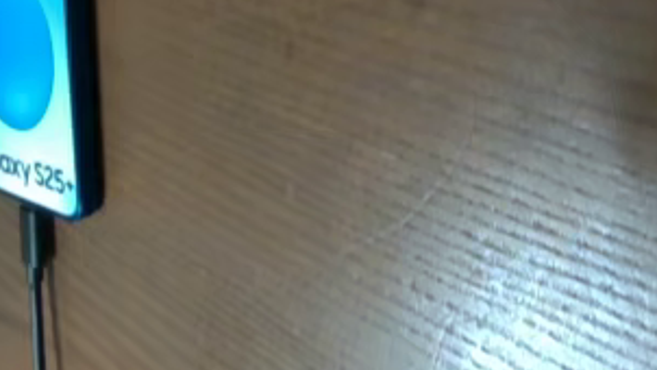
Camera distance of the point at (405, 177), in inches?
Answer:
around 6.7in
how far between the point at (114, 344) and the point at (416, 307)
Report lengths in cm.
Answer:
around 13.5cm
